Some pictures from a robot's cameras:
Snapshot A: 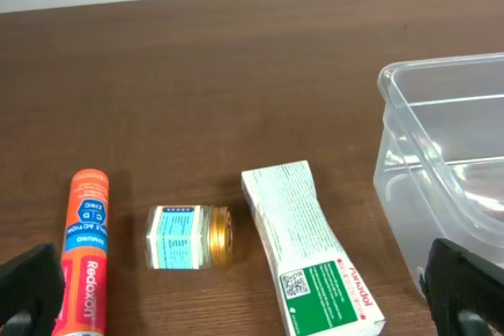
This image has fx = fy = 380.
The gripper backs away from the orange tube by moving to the right.
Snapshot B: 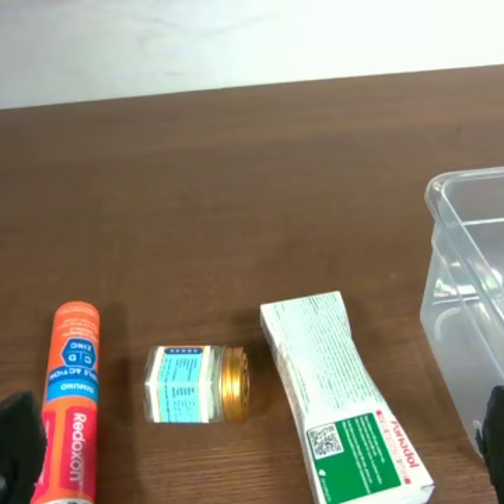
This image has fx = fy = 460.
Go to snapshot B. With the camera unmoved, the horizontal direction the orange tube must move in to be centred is right.
